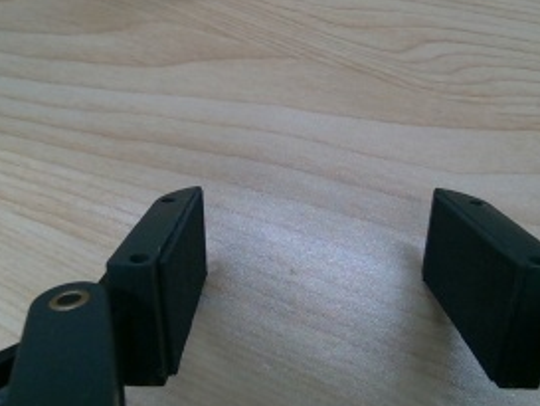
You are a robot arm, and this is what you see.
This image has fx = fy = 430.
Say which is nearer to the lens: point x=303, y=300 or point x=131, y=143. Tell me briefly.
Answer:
point x=303, y=300
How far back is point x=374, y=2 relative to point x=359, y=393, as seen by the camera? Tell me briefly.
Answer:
Roughly 0.067 metres farther from the camera.
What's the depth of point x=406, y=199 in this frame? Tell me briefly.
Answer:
Maybe 0.115 metres.
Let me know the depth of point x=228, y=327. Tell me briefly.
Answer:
0.100 metres, roughly.
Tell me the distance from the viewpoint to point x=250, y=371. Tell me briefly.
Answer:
About 0.094 metres from the camera.
